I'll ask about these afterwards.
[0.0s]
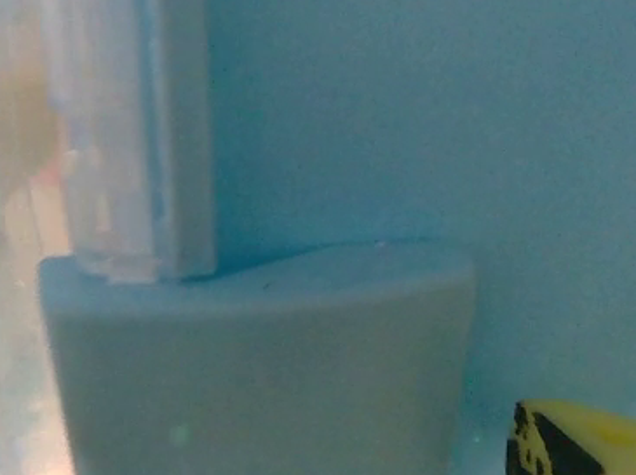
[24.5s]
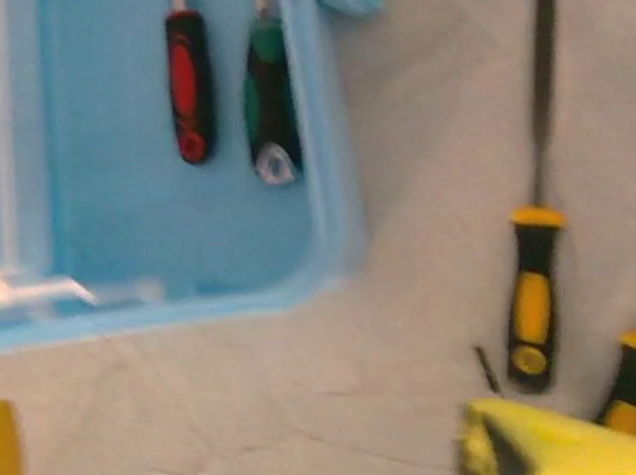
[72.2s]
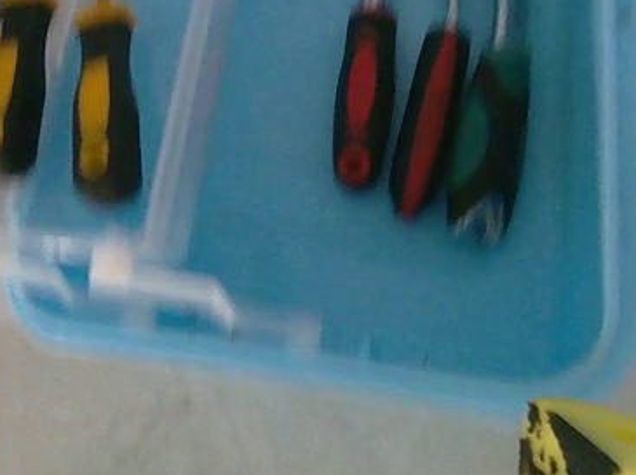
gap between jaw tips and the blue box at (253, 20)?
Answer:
Something like 207 millimetres.
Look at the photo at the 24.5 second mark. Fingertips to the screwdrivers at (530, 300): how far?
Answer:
Looks like 163 millimetres.
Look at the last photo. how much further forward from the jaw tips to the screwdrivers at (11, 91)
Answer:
112 millimetres in the pointing direction.
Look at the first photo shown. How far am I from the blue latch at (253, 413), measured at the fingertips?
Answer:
6 millimetres.
